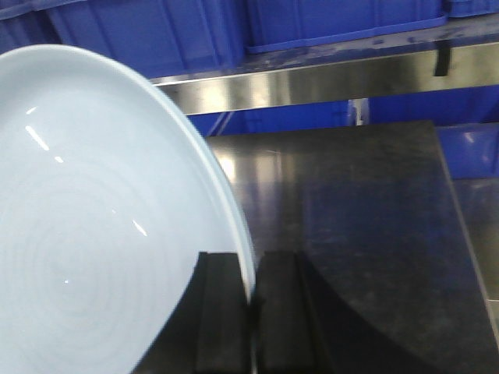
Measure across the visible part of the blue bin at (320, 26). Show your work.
Real size ≈ 31.1 cm
Edges: (251, 26), (432, 26)
Apparent size = 432 − 251 = 181 px
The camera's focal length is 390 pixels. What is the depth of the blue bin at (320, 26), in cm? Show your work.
Depth = focal length × real size / apparent size = 390 × 31.1 / 181 = 67.0 cm
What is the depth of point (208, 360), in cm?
7.5
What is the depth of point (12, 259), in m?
0.174
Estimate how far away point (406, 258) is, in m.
0.372
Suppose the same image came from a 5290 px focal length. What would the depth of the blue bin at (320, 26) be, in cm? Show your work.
Depth = focal length × real size / apparent size = 5290 × 31.1 / 181 = 908.9 cm
